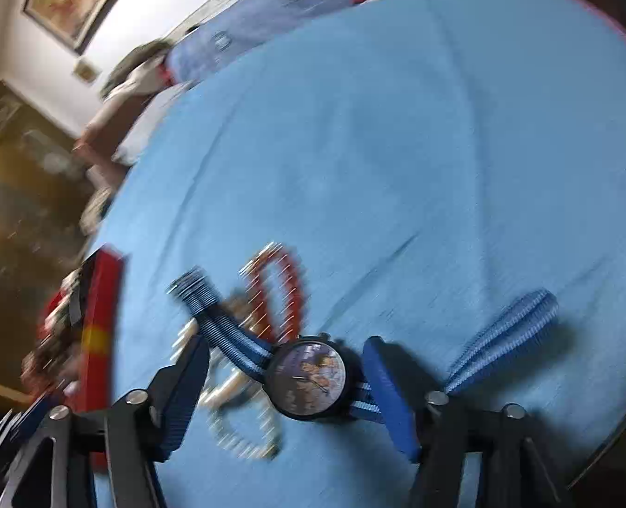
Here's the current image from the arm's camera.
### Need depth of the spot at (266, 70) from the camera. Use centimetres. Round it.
Around 35 centimetres.

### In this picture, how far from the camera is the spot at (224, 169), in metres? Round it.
Around 0.26 metres.

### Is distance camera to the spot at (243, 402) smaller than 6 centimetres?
No.

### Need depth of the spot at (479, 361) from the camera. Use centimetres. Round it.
Around 9 centimetres.

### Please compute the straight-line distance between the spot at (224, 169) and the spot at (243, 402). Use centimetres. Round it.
Around 21 centimetres.

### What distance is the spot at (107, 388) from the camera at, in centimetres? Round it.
Around 20 centimetres.

